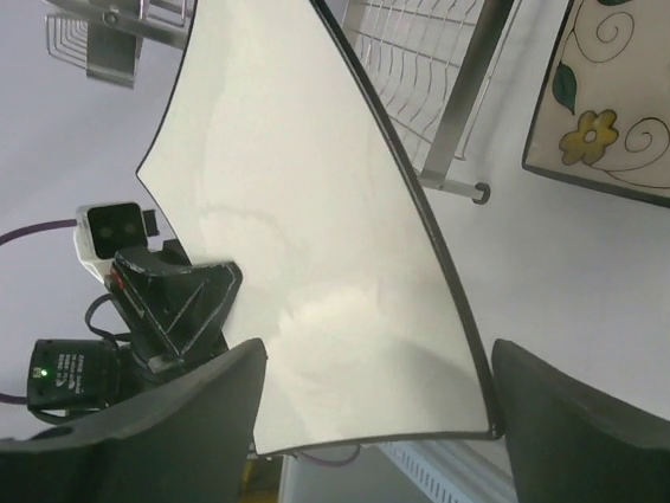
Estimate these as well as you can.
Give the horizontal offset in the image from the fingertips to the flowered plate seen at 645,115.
right 18.5 cm
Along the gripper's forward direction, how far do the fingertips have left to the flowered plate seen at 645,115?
21.4 cm
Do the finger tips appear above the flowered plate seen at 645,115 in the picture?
no
